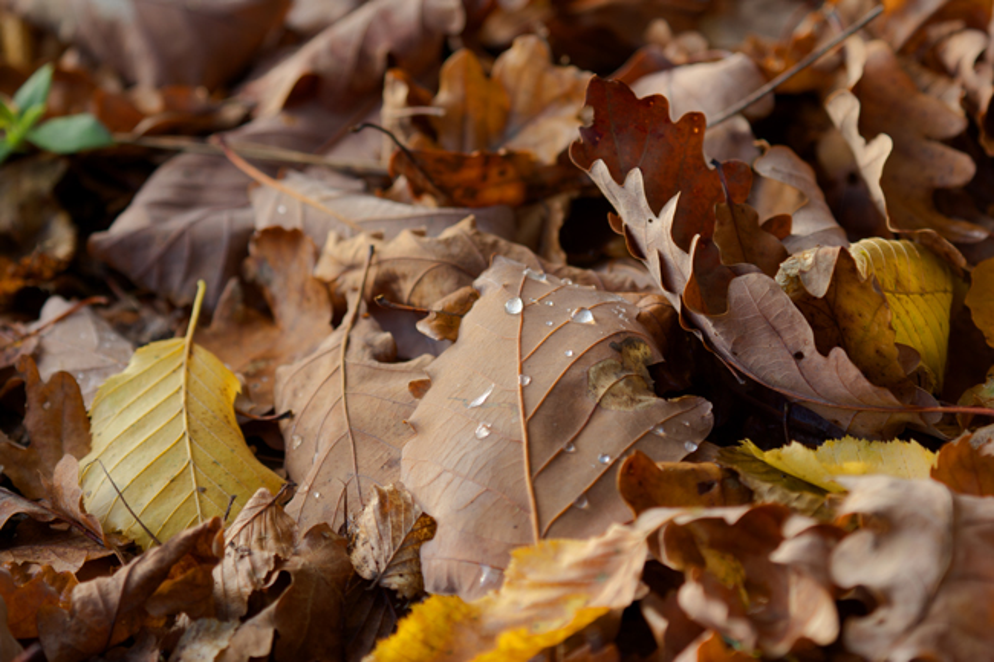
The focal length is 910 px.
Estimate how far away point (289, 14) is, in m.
0.403
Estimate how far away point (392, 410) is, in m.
0.209
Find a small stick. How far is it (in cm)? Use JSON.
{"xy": [127, 506], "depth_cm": 20.5}
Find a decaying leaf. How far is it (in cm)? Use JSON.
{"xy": [534, 424], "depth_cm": 18.2}
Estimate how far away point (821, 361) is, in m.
0.182
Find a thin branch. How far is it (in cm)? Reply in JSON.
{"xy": [251, 152], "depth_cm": 31.7}
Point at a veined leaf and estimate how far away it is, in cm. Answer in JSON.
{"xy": [168, 444], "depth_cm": 21.6}
